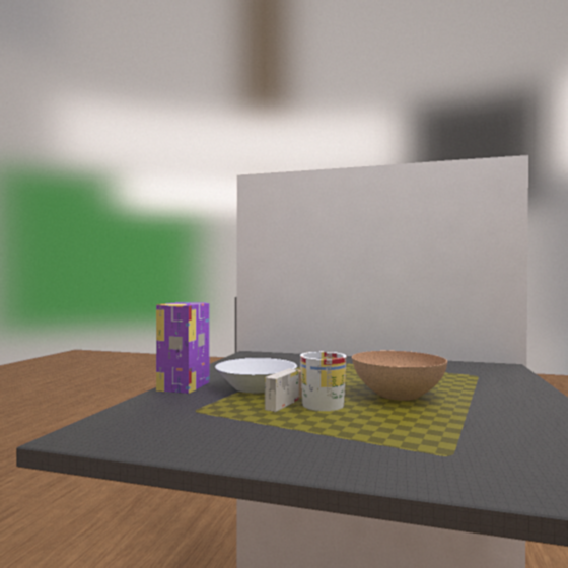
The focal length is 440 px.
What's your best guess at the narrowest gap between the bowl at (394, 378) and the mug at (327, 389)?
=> 4.1 centimetres.
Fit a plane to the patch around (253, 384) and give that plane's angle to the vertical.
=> 43 degrees.
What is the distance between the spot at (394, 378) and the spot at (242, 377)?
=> 29.7 centimetres.
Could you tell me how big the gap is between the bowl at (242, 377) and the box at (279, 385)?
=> 2.4 centimetres.
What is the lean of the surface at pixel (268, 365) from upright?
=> 40 degrees.
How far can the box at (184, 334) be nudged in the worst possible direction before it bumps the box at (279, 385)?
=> 19.9 centimetres.
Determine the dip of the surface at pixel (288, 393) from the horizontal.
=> 90 degrees.
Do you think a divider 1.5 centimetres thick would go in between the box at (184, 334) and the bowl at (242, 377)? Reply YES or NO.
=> YES.
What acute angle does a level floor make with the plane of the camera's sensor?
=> 89 degrees.
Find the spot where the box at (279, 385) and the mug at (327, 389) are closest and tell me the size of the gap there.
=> 1.4 centimetres.
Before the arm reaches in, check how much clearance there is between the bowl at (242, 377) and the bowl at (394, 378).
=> 12.2 centimetres.
